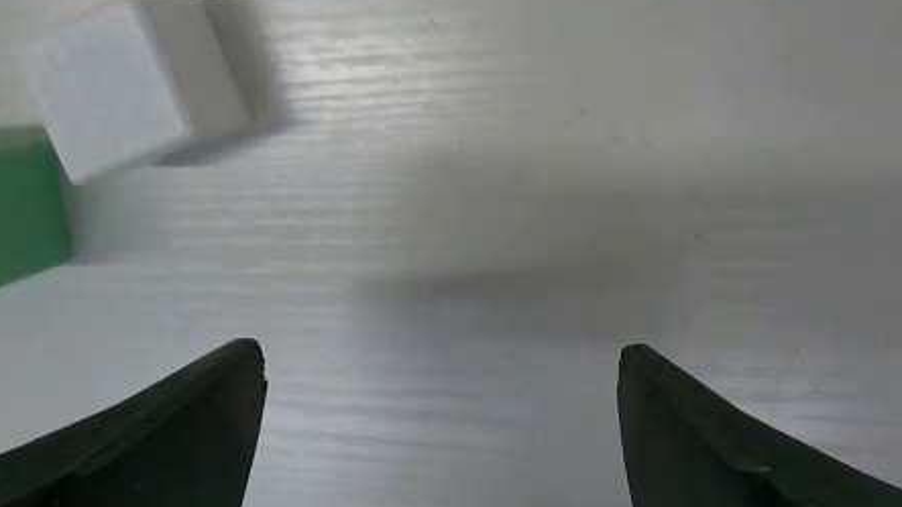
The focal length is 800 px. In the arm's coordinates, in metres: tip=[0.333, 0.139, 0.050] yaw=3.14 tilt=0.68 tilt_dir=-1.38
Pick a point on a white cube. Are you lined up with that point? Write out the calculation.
White cube: at (131, 82)
Going straight down, the gripper lands at: (466, 314)
Gap right in the image ~ -0.062 m
Gap up in the image ~ 0.052 m
Image right, in the arm's axes = (cos(yaw), sin(yaw)) = (cos(3.14), sin(3.14)) = (-1.000, 0.002)
Image up, in the arm's axes = (-sin(yaw), cos(yaw)) = (-0.002, -1.000)
Move = gap right * image right + gap up * image up = -0.062 * (-1.000, 0.002) + 0.052 * (-0.002, -1.000) = (0.062, -0.052) m
Target = tip + move = (0.333, 0.139) + (0.062, -0.052) = (0.395, 0.087) m
Length of the move = sqrt(0.062**2 + (-0.052)**2) = 0.081 m
Lined up (within 0.02 m)? 0.081 >= 0.02, so no
